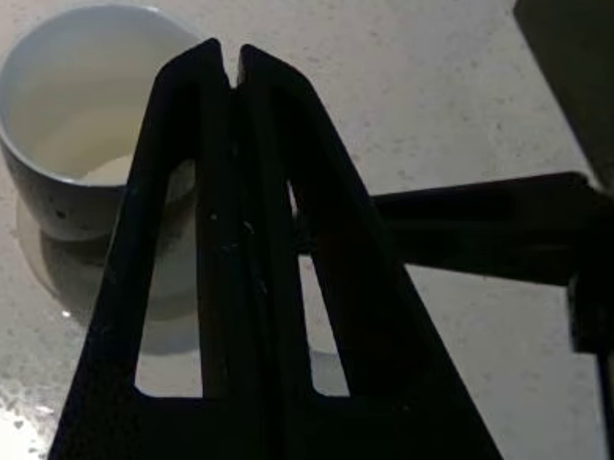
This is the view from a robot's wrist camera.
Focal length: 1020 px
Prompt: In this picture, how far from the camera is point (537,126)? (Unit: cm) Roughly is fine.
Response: about 52cm

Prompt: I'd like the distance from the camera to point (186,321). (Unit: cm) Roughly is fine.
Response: about 45cm

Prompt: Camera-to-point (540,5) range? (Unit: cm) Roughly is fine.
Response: about 53cm

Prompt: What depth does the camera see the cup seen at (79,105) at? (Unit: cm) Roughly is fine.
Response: about 44cm

